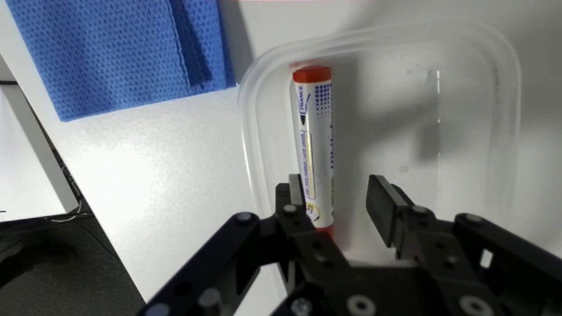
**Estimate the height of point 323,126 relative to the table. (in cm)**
2.1 cm.

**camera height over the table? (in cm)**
19.5 cm.

